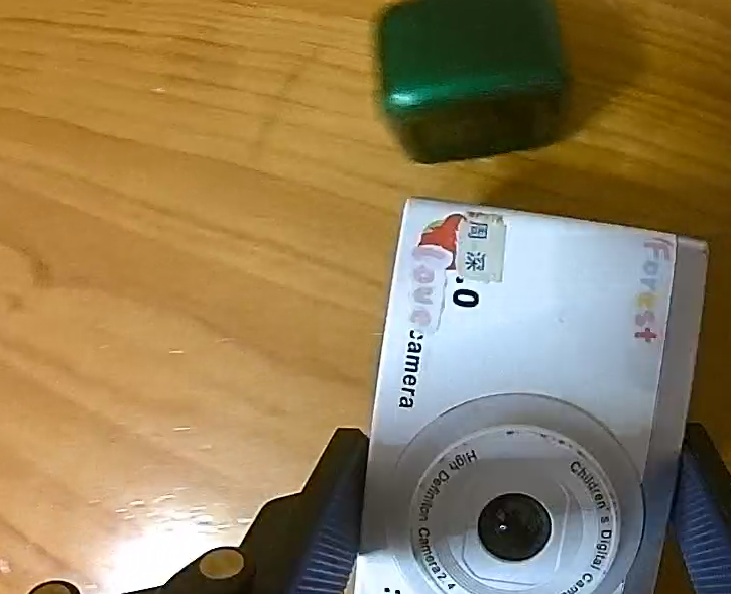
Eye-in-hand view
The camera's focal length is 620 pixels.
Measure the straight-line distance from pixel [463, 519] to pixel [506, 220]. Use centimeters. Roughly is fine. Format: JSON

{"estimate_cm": 5}

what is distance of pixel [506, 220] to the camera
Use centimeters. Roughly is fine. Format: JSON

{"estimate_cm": 11}

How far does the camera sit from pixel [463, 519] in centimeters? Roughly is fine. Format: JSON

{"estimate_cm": 10}

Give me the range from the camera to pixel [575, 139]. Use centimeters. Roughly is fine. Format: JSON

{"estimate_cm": 14}

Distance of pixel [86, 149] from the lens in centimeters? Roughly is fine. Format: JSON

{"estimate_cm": 18}

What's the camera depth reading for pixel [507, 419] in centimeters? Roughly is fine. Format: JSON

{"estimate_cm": 10}

